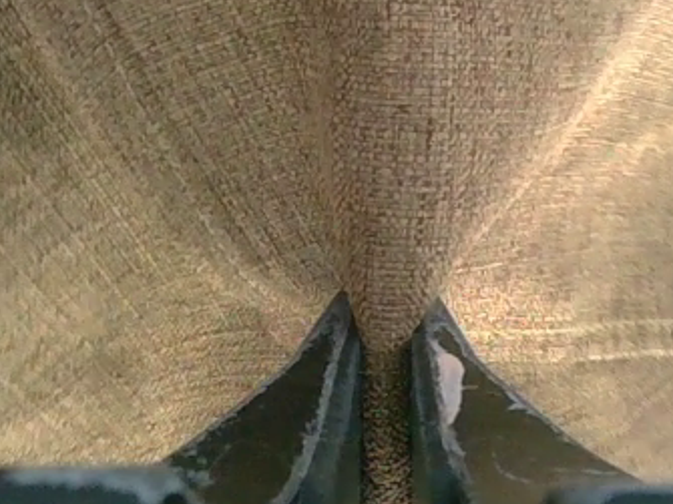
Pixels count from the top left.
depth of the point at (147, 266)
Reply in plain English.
The range from the camera to the point at (147, 266) is 16.2 cm.
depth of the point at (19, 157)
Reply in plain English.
The range from the camera to the point at (19, 157) is 14.2 cm.
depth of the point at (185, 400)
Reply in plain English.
The range from the camera to the point at (185, 400) is 18.0 cm.
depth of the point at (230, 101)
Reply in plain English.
The range from the camera to the point at (230, 101) is 13.8 cm.
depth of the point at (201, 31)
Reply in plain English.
The range from the camera to the point at (201, 31) is 13.2 cm.
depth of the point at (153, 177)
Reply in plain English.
The range from the camera to the point at (153, 177) is 14.9 cm.
